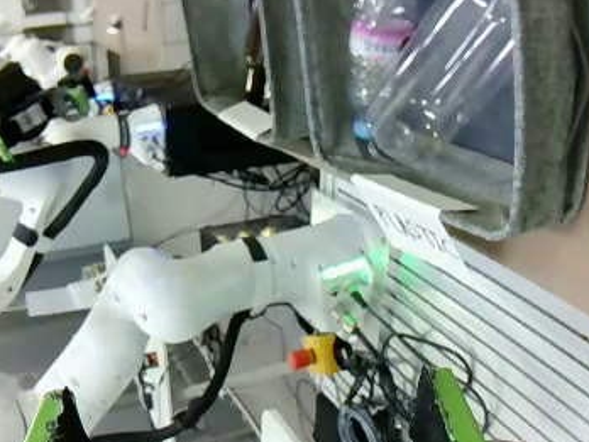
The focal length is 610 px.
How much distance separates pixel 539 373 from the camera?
689mm

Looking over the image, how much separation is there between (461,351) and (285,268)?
29.6cm

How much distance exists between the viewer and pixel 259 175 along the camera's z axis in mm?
2169

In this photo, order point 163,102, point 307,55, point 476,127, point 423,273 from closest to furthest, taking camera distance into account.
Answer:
point 476,127, point 307,55, point 423,273, point 163,102

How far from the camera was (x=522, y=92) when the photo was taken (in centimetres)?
37.2

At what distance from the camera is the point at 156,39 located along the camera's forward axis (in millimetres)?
1964

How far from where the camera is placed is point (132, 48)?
2.09 m

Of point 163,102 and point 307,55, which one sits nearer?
point 307,55

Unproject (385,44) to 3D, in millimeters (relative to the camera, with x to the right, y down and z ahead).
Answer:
(95, -180, 615)

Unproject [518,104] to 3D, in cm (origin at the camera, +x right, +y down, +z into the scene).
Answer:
(14.5, -7.5, 37.6)

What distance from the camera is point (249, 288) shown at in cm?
93.2

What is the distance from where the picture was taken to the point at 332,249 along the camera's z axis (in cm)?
95.8

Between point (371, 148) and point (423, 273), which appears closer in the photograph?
point (371, 148)

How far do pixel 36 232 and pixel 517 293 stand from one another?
24.43 inches

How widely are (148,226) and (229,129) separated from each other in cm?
323.6

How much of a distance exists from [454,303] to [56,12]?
16.552 feet

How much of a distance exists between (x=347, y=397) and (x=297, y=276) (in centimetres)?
23.1

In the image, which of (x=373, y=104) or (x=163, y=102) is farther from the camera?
(x=163, y=102)

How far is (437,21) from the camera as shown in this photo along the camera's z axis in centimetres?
54.9

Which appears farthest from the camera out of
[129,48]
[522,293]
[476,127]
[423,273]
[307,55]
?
[129,48]

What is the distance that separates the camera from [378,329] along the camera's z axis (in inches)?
37.68

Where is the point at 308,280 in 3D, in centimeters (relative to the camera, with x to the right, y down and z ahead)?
(2.3, 9.1, 95.7)

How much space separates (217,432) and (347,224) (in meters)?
2.73
